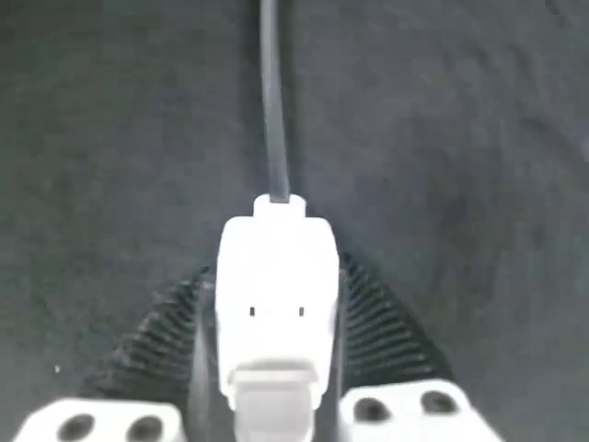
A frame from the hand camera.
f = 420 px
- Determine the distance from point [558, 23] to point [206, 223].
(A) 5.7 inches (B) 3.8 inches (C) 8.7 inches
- B
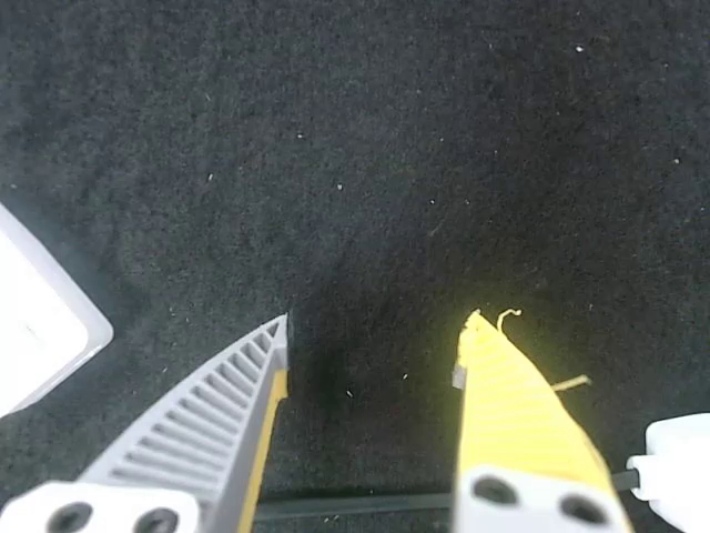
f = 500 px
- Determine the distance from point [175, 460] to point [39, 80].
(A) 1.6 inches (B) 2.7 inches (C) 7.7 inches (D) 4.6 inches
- D
